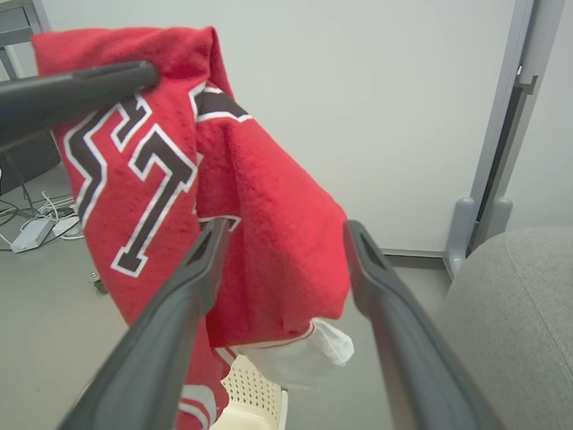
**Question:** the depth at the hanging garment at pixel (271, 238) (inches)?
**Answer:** 4.7 in

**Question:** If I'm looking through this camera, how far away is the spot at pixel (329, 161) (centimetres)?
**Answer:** 68.0 cm

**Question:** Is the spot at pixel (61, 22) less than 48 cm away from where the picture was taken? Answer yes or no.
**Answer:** no

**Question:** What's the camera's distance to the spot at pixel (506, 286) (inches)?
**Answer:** 13.3 in

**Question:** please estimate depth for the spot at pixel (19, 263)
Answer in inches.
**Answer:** 38.8 in

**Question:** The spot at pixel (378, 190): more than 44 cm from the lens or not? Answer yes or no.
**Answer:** yes

